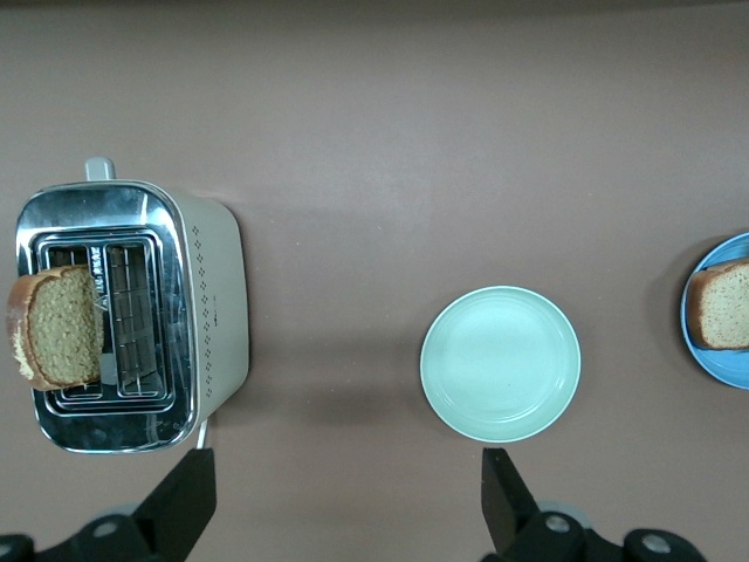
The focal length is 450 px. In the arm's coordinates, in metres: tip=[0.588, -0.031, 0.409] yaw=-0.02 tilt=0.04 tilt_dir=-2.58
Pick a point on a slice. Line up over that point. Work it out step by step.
Slice: pixel (53, 319)
Spot straight below the gripper: (381, 298)
Offset right in the picture ≈ -0.272 m
Offset up in the picture ≈ 0.016 m (measured parallel to the ground, though from here the point appears below the landing spot)
Picture right, in the arm's axes = (cos(yaw), sin(yaw)) = (cos(-0.02), sin(-0.02)) = (1.000, -0.020)
Picture up, in the arm's axes = (-sin(yaw), cos(yaw)) = (0.020, 1.000)
Move = offset right * picture right + offset up * picture up = -0.272 * (1.000, -0.020) + 0.016 * (0.020, 1.000) = (-0.272, 0.021) m
Goal = tip + move = (0.588, -0.031) + (-0.272, 0.021) = (0.316, -0.010) m
Length of the move = sqrt((-0.272)^2 + 0.021^2) = 0.273 m
Lined up before moving (within 0.02 m)? 0.273 >= 0.02, so no
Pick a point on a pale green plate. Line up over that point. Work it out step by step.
Pale green plate: pixel (500, 351)
Spot straight below the gripper: (381, 298)
Offset right in the picture ≈ 0.151 m
Offset up in the picture ≈ -0.070 m
Picture right, in the arm's axes = (cos(yaw), sin(yaw)) = (cos(-0.02), sin(-0.02)) = (1.000, -0.020)
Picture up, in the arm's axes = (-sin(yaw), cos(yaw)) = (0.020, 1.000)
Move = offset right * picture right + offset up * picture up = 0.151 * (1.000, -0.020) + (-0.070) * (0.020, 1.000) = (0.150, -0.073) m
Goal = tip + move = (0.588, -0.031) + (0.150, -0.073) = (0.738, -0.104) m
Length of the move = sqrt(0.150^2 + (-0.073)^2) = 0.167 m
Lined up before moving (within 0.02 m)? 0.167 >= 0.02, so no
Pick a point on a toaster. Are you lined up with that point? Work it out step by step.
Toaster: pixel (159, 251)
Spot straight below the gripper: (381, 298)
Offset right in the picture ≈ -0.190 m
Offset up in the picture ≈ 0.070 m
Picture right, in the arm's axes = (cos(yaw), sin(yaw)) = (cos(-0.02), sin(-0.02)) = (1.000, -0.020)
Picture up, in the arm's axes = (-sin(yaw), cos(yaw)) = (0.020, 1.000)
Move = offset right * picture right + offset up * picture up = -0.190 * (1.000, -0.020) + 0.070 * (0.020, 1.000) = (-0.189, 0.074) m
Goal = tip + move = (0.588, -0.031) + (-0.189, 0.074) = (0.399, 0.043) m
Length of the move = sqrt((-0.189)^2 + 0.074^2) = 0.203 m
Lined up (within 0.02 m)? 0.203 >= 0.02, so no
